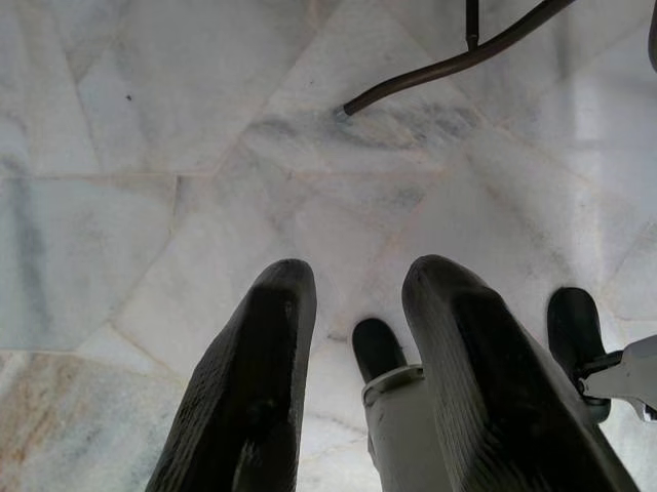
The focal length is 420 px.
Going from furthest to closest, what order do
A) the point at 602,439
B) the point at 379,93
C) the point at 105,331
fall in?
the point at 105,331 → the point at 379,93 → the point at 602,439

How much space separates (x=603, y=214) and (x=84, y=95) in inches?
37.52

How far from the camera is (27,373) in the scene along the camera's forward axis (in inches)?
29.10

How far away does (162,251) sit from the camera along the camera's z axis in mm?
734

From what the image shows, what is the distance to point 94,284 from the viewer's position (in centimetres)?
74.3

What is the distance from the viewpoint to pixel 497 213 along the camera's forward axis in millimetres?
679

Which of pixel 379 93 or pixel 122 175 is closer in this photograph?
pixel 379 93

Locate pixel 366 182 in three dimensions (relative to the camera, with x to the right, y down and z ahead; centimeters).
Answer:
(6.1, -10.8, 70.6)

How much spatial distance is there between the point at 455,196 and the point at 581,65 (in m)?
0.31

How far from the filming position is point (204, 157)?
74.6 centimetres

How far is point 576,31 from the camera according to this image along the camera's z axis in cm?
70.4

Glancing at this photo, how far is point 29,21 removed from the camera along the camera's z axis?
0.85 meters

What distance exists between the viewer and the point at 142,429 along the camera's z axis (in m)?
0.70

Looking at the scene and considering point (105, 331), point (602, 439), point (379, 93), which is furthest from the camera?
point (105, 331)

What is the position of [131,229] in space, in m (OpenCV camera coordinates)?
(-0.355, -0.032, 0.747)

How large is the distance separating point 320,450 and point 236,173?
48.0cm

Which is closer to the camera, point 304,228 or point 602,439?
point 602,439

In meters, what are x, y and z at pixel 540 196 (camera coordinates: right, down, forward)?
(0.340, -0.083, 0.676)

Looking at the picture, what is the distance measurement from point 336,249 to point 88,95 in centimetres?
57.2

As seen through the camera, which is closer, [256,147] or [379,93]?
[379,93]

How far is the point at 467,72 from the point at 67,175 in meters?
0.75

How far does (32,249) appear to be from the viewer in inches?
30.22

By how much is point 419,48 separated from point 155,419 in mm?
779
